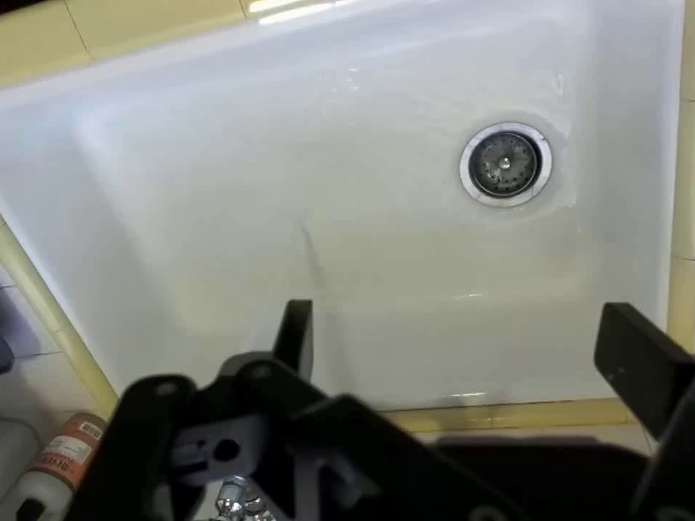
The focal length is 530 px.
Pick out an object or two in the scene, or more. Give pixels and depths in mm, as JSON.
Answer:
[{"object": "faucet", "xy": [232, 498], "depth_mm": 537}, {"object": "drain", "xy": [504, 165], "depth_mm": 654}]

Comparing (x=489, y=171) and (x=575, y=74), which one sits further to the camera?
(x=489, y=171)

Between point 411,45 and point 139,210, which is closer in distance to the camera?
point 411,45

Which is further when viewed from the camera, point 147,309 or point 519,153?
point 147,309

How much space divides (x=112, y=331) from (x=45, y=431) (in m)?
0.211

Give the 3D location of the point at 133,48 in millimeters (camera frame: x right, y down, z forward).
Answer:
(-189, -188, 473)

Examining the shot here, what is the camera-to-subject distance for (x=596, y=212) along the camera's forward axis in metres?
0.650

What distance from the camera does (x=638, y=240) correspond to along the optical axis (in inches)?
22.36

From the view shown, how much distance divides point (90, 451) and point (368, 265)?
46.3 cm

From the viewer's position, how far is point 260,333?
2.813 feet

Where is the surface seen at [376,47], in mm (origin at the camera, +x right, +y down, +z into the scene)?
(33, -240, 598)

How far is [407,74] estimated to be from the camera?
61.1 cm

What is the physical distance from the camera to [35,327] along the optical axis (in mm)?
698

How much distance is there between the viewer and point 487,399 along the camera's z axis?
0.658 m

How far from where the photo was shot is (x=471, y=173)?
0.666 metres

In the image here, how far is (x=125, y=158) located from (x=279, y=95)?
0.244 m

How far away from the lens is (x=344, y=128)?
0.659 meters

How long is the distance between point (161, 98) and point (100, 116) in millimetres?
93
